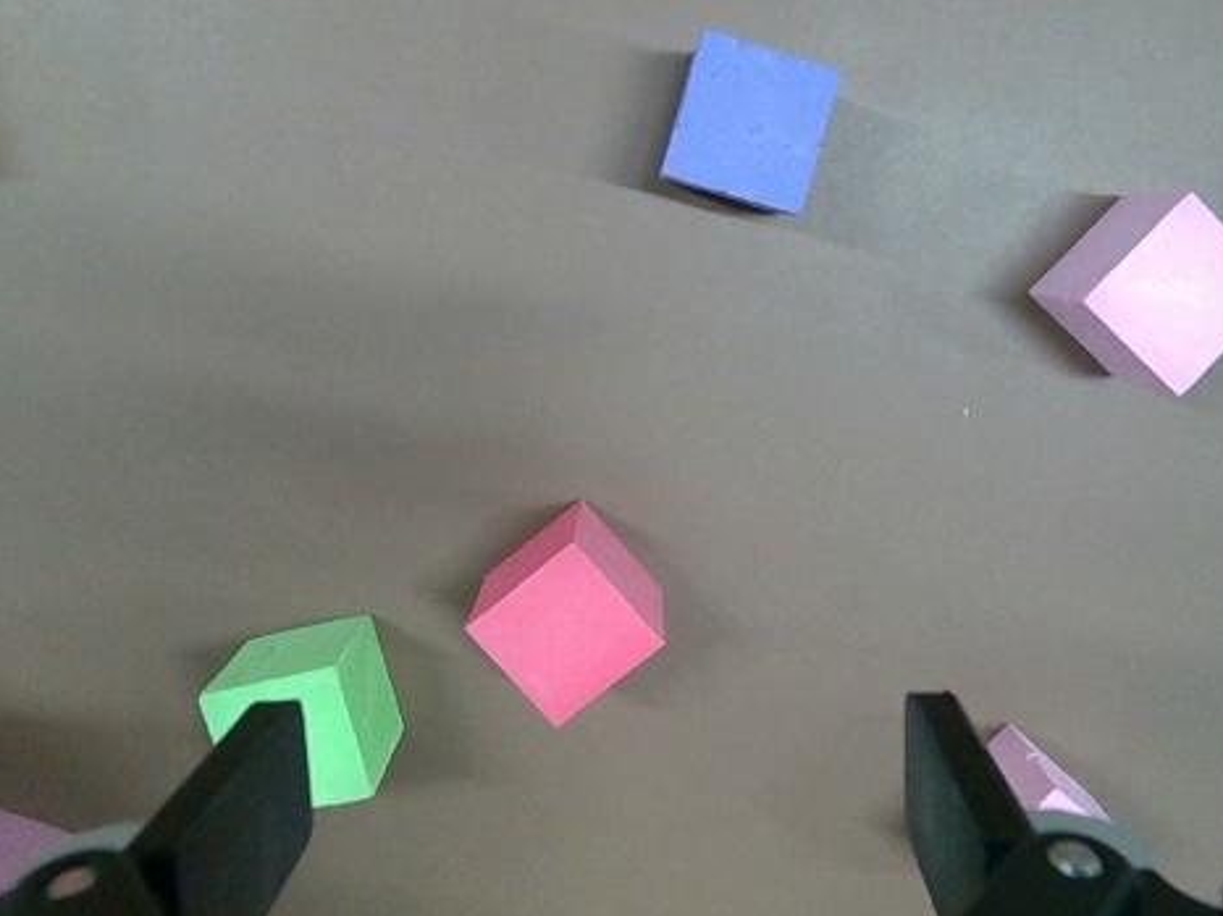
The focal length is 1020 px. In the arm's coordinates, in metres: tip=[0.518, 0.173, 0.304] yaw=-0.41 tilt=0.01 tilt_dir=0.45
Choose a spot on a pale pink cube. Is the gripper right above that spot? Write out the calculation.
Pale pink cube: pixel (1043, 775)
Going straight down, the gripper lands at: (641, 394)
Error right in the image ~ 0.178 m
Error up in the image ~ -0.168 m
Image right, in the arm's axes = (cos(yaw), sin(yaw)) = (cos(-0.41), sin(-0.41)) = (0.917, -0.399)
Image up, in the arm's axes = (-sin(yaw), cos(yaw)) = (0.399, 0.917)
Move = error right * image right + error up * image up = 0.178 * (0.917, -0.399) + (-0.168) * (0.399, 0.917) = (0.096, -0.225) m
Target = tip + move = (0.518, 0.173) + (0.096, -0.225) = (0.614, -0.052) m
Length of the move = sqrt(0.096**2 + (-0.225)**2) = 0.245 m
Lined up (within 0.02 m)? 0.245 >= 0.02, so no
